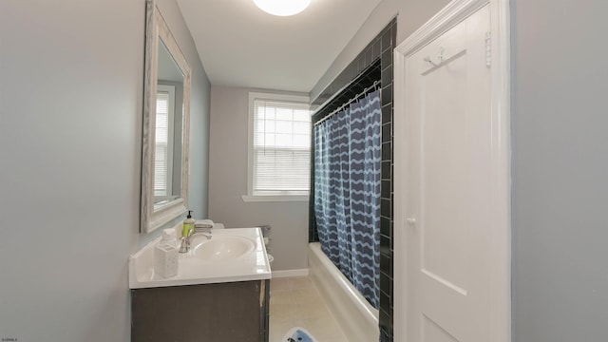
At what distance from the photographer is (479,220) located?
0.94m

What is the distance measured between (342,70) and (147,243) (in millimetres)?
1973

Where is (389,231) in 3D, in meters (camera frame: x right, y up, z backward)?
(0.50, -0.35, -1.51)

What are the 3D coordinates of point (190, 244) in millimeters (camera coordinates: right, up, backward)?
(-733, -476, -1685)

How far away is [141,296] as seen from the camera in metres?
1.10

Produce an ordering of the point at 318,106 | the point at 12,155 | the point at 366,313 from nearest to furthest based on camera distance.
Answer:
the point at 12,155 → the point at 366,313 → the point at 318,106

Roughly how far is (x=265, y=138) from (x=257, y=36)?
4.73 feet

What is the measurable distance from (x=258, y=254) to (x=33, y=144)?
3.67ft

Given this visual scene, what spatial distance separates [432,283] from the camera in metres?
1.18

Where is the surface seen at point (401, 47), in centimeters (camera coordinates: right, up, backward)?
(52, 66, -139)

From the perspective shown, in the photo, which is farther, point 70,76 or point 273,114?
point 273,114

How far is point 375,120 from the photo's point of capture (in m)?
1.83

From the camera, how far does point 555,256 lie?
71 centimetres

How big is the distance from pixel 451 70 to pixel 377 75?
3.23 ft

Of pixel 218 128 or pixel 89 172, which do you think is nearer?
pixel 89 172

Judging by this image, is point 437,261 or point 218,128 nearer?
point 437,261

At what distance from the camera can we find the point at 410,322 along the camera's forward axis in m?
1.33

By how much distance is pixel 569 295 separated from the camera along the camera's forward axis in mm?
680

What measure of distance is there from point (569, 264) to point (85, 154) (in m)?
1.35

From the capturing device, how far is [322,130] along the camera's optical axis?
3.08 metres

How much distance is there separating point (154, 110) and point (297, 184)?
2374 mm

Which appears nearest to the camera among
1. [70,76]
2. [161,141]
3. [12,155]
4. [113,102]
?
[12,155]

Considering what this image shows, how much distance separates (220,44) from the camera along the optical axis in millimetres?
2232
